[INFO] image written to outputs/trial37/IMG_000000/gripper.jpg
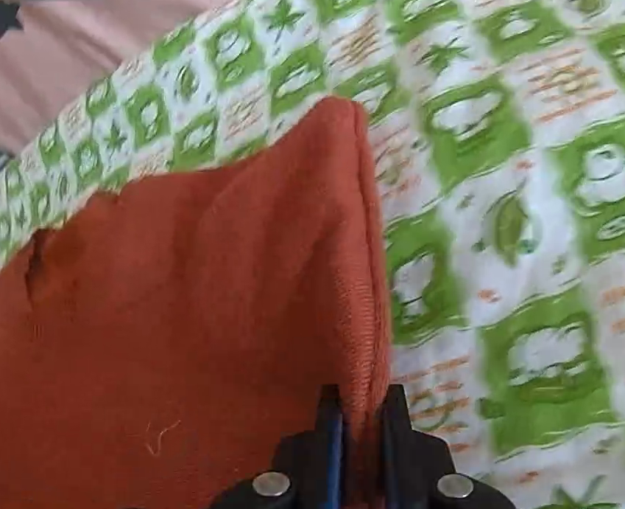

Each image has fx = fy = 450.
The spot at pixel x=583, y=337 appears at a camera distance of 120mm.
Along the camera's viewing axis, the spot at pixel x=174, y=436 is 157mm out.
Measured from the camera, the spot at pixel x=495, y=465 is 119mm away.
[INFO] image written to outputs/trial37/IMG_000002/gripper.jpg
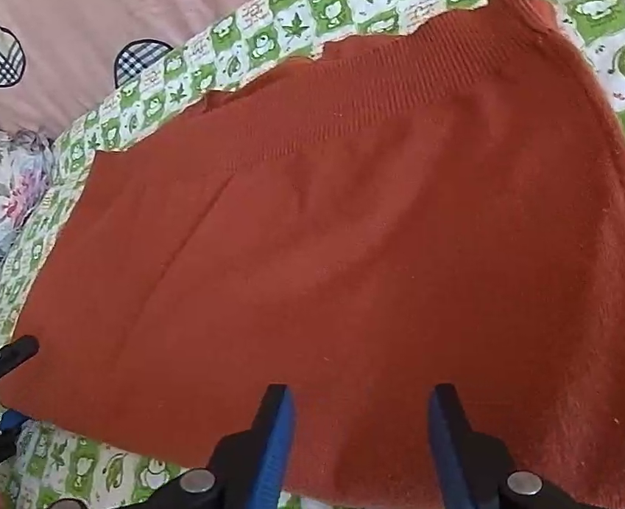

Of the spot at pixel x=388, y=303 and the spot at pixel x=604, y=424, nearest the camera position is the spot at pixel x=604, y=424.
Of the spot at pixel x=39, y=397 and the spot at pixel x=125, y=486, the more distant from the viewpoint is the spot at pixel x=39, y=397.
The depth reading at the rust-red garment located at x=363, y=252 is 226mm.
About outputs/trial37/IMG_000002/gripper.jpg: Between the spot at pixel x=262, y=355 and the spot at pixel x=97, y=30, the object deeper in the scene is the spot at pixel x=97, y=30.
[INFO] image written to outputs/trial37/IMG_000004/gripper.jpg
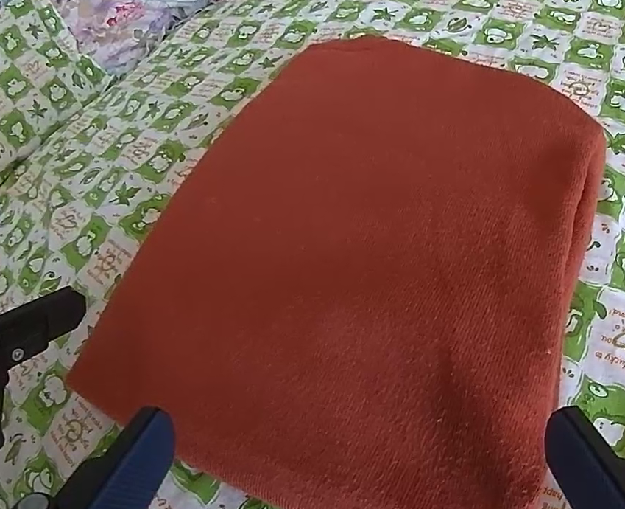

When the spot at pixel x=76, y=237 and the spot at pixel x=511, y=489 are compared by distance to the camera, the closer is the spot at pixel x=511, y=489.
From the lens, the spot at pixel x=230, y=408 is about 187mm away.
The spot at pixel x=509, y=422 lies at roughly 140mm from the camera.
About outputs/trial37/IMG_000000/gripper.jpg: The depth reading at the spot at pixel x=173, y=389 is 169mm.
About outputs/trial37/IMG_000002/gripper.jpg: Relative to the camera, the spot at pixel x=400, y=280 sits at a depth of 202mm.
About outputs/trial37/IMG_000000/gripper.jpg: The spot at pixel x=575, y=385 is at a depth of 116mm.
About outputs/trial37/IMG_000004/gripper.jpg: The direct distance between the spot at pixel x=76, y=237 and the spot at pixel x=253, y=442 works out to 258mm.
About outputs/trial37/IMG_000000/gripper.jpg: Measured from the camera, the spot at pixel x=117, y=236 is 242mm away.
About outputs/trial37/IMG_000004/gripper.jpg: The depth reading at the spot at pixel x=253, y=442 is 176mm.
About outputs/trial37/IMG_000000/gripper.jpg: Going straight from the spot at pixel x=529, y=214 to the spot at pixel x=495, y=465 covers 84mm.
